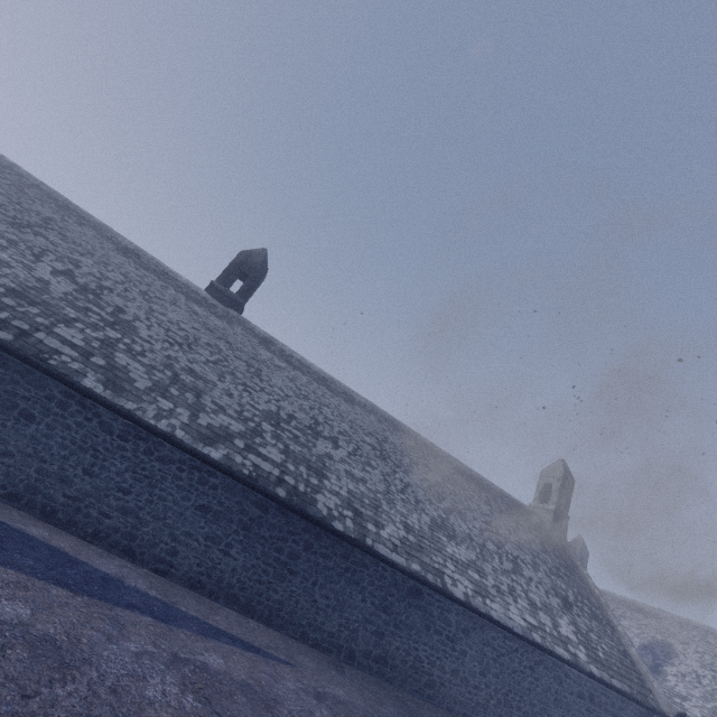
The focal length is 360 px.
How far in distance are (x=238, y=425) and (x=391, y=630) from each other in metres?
7.75

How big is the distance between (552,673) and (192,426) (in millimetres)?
14869

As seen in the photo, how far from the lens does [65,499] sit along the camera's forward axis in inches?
335

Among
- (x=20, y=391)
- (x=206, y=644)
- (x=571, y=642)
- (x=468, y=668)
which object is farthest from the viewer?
(x=571, y=642)

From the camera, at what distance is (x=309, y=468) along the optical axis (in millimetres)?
11953

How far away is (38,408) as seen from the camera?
869cm

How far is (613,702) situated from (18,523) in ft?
64.9

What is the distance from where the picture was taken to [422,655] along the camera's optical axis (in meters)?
10.9

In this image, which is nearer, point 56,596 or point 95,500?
point 56,596

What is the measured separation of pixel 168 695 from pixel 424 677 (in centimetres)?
885

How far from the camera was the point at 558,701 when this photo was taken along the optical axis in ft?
40.6

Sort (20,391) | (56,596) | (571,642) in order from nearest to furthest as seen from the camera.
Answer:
(56,596) → (20,391) → (571,642)

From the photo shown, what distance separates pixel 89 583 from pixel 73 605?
1.05 meters

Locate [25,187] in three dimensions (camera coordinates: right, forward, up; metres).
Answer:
(-13.60, 14.63, 6.97)

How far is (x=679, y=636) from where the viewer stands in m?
25.0

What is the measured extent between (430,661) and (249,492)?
7687mm

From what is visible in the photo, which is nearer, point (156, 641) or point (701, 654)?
point (156, 641)

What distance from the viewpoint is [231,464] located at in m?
10.0

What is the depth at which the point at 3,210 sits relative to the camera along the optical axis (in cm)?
1252

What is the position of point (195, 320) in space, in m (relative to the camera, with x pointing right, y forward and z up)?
(-6.85, 15.05, 1.58)

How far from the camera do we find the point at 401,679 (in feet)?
34.6

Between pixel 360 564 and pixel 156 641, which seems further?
pixel 360 564

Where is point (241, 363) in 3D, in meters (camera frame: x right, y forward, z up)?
(-4.80, 14.69, -0.21)
